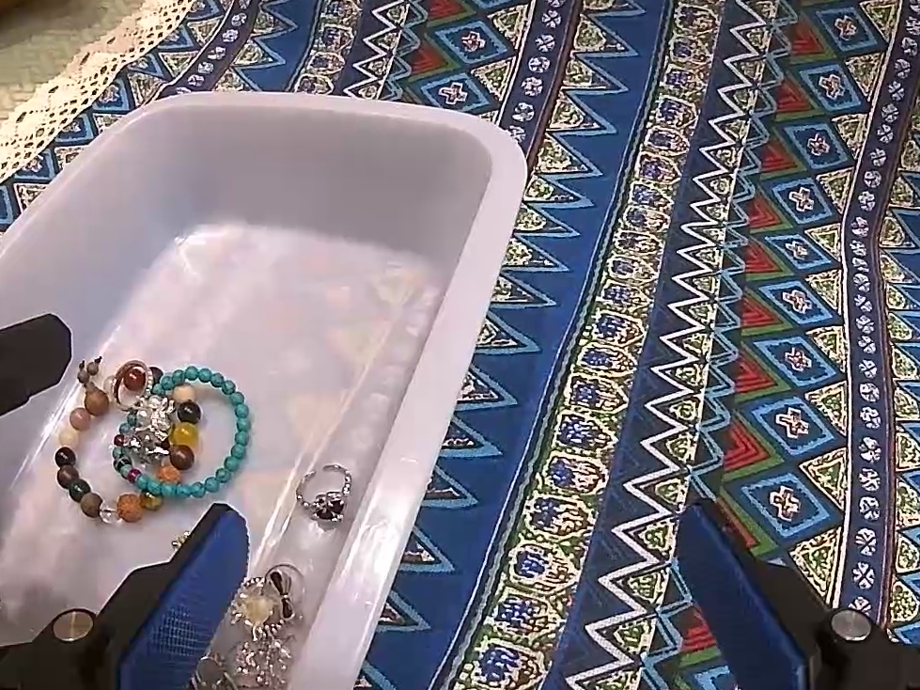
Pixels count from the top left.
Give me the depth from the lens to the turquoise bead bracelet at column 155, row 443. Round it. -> 21 cm
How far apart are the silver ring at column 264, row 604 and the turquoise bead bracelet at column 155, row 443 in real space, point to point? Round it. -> 8 cm
